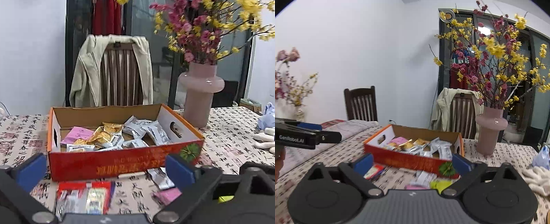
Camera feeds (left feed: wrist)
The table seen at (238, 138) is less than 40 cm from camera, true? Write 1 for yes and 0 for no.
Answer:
0
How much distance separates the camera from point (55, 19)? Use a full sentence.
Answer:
Point (55, 19) sits 161.3 cm from the camera.
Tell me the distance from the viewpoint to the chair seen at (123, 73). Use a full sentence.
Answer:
From the viewpoint of this photo, the chair seen at (123, 73) is 137.3 cm away.
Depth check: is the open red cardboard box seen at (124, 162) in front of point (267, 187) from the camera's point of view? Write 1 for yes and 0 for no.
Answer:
0
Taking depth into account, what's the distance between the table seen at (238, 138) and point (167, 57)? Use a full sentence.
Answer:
The vector from the table seen at (238, 138) to point (167, 57) has a length of 192.1 cm.
